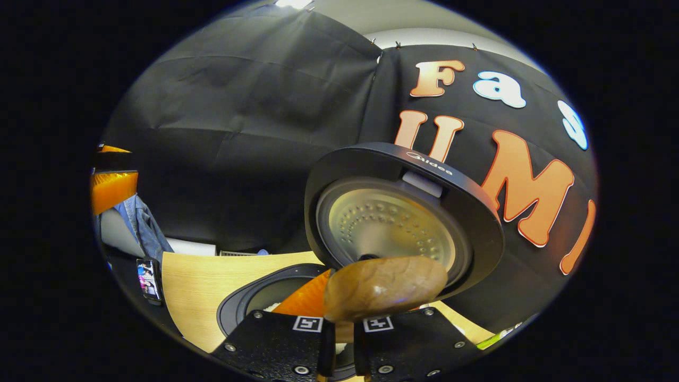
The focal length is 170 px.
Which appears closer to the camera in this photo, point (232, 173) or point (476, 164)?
point (476, 164)

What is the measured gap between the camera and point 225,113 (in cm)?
56.4

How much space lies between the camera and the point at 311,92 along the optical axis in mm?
728

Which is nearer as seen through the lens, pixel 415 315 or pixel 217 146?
pixel 415 315

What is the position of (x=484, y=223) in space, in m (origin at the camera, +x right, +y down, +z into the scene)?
(0.094, 0.023, 0.078)

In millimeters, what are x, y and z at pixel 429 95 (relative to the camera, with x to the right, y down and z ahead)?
(389, -474, 555)

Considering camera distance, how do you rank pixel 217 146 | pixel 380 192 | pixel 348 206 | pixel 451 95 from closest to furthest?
pixel 380 192
pixel 348 206
pixel 451 95
pixel 217 146

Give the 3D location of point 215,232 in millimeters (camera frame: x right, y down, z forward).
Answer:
(-609, 228, 648)

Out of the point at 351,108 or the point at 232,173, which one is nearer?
the point at 232,173

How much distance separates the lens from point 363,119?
905 millimetres

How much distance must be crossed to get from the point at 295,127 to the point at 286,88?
0.798 ft

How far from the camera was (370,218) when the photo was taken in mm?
162

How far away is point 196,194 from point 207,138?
28.1 cm

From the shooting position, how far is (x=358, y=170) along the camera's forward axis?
0.12 metres

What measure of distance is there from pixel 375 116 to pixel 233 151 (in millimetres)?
721

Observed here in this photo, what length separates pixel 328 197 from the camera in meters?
0.17

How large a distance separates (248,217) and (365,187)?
81.8 cm

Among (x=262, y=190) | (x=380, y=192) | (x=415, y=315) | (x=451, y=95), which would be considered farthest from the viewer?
(x=262, y=190)

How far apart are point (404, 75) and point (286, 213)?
43.39 inches

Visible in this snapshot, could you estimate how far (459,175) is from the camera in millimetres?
97

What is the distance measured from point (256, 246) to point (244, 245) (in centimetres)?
7.8

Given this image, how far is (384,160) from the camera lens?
0.353 ft

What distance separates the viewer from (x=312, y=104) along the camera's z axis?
770mm
